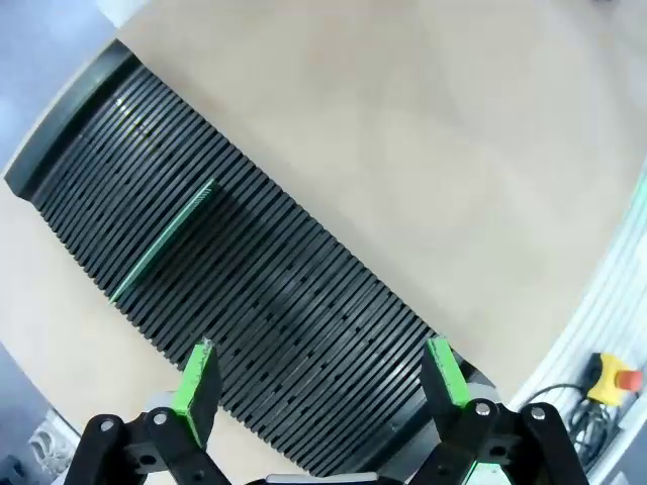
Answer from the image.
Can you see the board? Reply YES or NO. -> YES
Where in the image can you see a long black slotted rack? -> (304,293)
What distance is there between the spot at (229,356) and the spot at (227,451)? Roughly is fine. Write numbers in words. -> One hundred one millimetres
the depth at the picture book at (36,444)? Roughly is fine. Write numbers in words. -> Not in view
